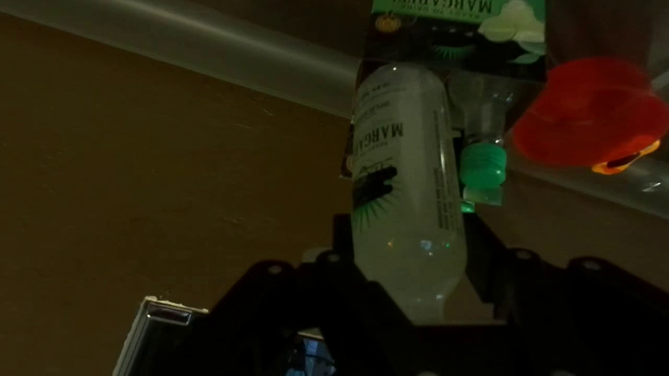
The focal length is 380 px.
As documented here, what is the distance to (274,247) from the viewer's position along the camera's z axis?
1.409ft

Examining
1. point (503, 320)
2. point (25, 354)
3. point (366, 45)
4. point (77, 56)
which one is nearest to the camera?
point (503, 320)

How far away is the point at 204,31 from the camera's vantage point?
0.410 m

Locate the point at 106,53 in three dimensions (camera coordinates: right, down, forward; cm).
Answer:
(-27.1, -16.2, 45.3)

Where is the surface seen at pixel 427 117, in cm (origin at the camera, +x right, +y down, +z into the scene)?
(4.2, -3.4, 17.7)

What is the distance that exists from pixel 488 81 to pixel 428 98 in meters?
0.065

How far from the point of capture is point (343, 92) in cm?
44.9

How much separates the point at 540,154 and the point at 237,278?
1.123ft

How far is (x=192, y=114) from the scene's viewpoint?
46.0 cm

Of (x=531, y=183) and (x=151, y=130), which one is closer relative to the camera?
(x=151, y=130)

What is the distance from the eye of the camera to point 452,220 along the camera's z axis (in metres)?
0.153

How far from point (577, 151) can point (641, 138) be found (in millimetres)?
55

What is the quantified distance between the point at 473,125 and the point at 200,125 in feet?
1.086

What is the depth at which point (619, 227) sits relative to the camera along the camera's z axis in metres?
0.533

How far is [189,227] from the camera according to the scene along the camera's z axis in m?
0.419

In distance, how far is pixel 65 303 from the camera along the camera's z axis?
38.5cm

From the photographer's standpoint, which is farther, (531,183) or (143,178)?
(531,183)

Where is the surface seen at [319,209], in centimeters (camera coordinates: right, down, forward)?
(-2.1, 2.2, 45.4)

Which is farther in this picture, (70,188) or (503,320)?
(70,188)

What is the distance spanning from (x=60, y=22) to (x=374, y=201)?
1.521ft

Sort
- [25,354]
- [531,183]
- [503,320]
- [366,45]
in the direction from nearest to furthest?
[503,320] → [366,45] → [25,354] → [531,183]

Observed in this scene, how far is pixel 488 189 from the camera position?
23.9 cm

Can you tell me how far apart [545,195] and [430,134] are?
0.432 m
